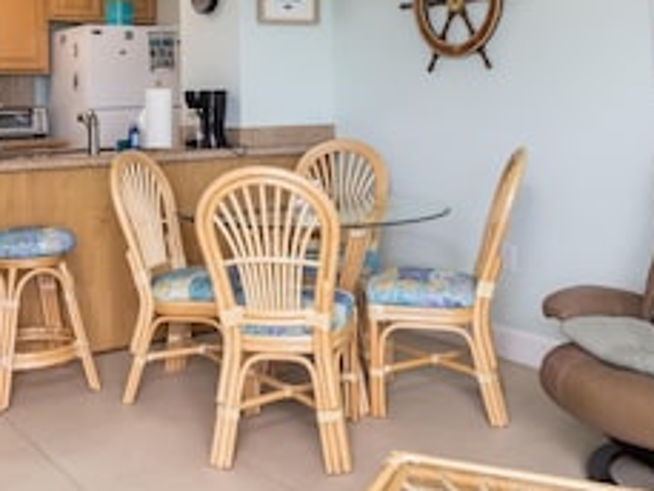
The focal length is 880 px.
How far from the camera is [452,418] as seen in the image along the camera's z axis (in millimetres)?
3265

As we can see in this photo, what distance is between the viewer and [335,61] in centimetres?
468

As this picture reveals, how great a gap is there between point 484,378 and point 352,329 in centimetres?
50

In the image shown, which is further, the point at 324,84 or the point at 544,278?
the point at 324,84

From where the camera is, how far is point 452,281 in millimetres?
3186

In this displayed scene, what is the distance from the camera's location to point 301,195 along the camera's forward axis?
2562 millimetres

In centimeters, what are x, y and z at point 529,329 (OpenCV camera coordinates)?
(88, 35, 386)

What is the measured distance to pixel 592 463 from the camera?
2727mm

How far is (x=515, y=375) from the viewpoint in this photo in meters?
3.75

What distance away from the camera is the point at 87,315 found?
405cm

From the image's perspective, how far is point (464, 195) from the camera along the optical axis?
13.3 ft

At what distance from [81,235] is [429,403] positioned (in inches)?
67.9

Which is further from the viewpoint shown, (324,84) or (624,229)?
(324,84)

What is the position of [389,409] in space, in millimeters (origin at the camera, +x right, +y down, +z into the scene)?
(234, 596, 3354)

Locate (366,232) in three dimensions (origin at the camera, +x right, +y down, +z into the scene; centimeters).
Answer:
(15, -6, 331)

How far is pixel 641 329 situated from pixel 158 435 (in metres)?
1.64

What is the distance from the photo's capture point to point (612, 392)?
7.67ft

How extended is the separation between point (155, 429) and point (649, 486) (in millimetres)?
1632

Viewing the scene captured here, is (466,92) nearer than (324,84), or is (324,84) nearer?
(466,92)

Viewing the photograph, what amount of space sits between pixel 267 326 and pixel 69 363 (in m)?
1.51

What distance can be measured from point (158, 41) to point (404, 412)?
134 inches
